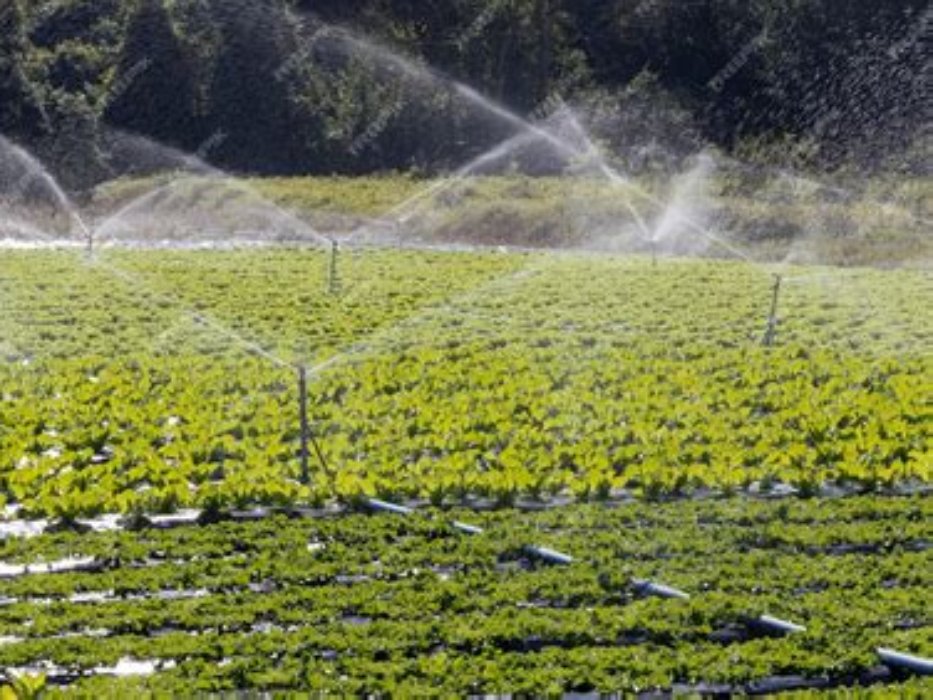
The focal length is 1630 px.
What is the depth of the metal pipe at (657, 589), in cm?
1010.2
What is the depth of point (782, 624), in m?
9.477
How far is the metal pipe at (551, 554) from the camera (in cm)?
1097.7
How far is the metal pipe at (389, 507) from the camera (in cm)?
1255.5
